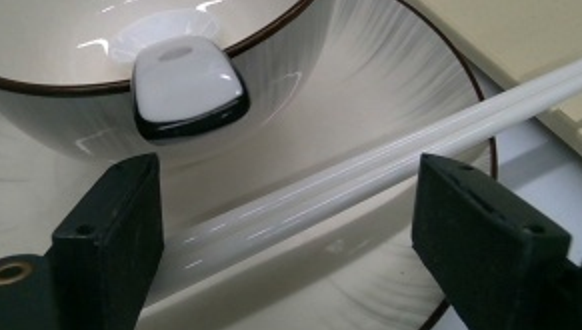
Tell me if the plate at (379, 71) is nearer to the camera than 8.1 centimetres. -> Nope
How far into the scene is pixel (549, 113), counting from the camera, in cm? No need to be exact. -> 16
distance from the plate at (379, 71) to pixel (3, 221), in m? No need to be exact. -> 0.15
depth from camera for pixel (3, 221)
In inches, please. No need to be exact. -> 5
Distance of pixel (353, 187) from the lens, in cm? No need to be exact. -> 10
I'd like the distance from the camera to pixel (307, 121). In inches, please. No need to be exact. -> 6
